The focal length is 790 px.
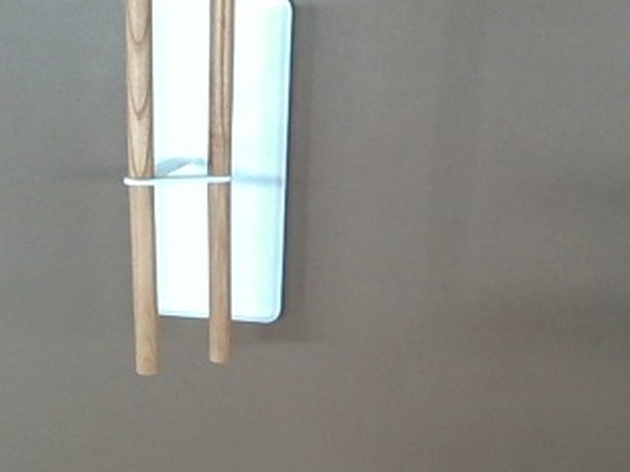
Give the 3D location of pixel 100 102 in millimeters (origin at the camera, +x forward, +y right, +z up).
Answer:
(600, -157, 98)

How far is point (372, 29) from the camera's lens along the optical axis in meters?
0.565

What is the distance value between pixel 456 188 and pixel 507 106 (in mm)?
69

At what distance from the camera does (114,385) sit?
0.641 meters

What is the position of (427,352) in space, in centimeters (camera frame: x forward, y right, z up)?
(60.3, 8.8, -9.1)

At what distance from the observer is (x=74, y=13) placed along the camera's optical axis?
59.0 cm

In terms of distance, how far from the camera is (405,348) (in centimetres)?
60.5

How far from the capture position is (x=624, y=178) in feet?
1.838

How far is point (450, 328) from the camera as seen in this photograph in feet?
1.960

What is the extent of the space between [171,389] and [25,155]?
8.32 inches

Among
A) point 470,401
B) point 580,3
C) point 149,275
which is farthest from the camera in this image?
point 470,401

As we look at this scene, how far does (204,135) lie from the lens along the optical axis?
57.7 cm

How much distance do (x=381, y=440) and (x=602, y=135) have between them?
11.40 inches

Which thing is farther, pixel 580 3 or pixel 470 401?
pixel 470 401

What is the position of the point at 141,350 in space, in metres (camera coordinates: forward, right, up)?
(0.498, -0.107, -0.072)

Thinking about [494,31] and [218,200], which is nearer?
[218,200]

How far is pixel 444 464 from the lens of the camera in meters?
0.618

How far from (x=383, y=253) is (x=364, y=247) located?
1.5 centimetres

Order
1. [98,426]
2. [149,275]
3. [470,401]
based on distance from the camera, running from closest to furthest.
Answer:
[149,275] < [470,401] < [98,426]

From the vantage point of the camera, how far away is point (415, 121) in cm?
57.3

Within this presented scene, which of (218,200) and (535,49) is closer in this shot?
(218,200)

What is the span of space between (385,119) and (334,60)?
56 millimetres

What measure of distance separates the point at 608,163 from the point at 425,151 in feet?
0.438
